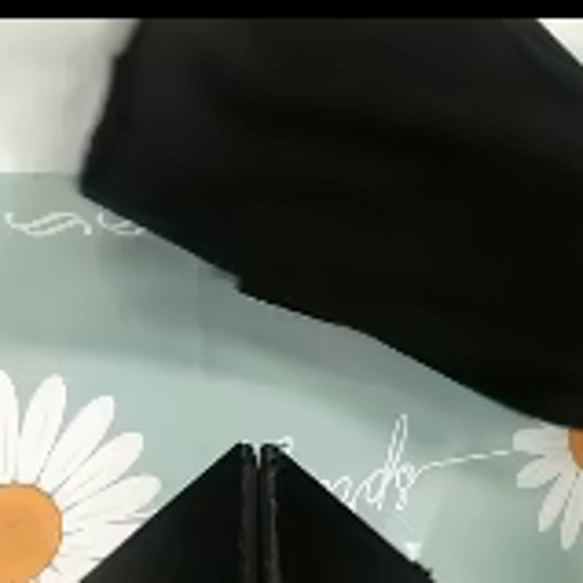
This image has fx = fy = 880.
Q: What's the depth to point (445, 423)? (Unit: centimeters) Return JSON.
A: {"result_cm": 42.1}
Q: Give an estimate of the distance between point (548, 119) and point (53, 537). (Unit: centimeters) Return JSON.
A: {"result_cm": 31.1}
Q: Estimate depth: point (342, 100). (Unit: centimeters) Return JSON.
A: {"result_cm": 39.2}
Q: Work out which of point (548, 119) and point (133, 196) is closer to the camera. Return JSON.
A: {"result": "point (133, 196)"}
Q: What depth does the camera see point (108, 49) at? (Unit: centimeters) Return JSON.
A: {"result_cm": 34.1}
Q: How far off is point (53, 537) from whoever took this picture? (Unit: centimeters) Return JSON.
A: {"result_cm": 31.9}
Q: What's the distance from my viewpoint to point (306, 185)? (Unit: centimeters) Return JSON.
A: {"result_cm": 38.6}
